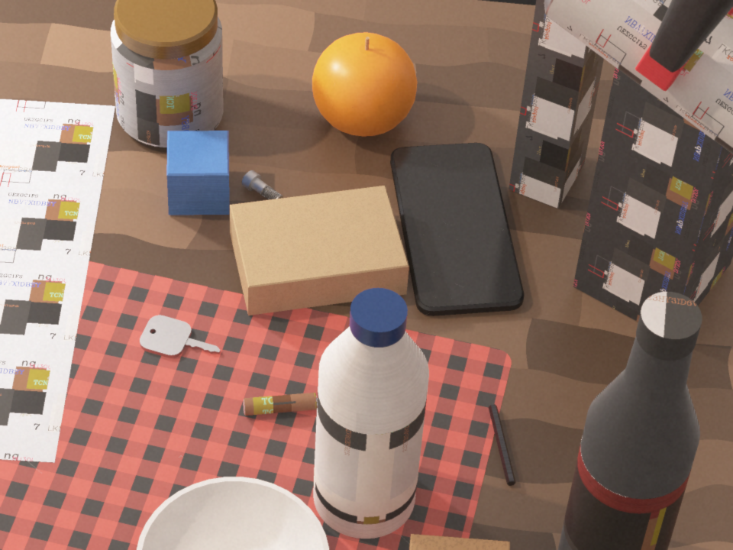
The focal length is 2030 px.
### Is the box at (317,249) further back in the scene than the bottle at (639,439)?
Yep

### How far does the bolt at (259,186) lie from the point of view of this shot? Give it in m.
1.34 meters

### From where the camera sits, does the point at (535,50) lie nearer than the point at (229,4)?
Yep

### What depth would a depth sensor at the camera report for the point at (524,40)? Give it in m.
1.45 meters

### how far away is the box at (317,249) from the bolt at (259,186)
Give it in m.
0.08 meters

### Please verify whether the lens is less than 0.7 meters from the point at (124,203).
Nope

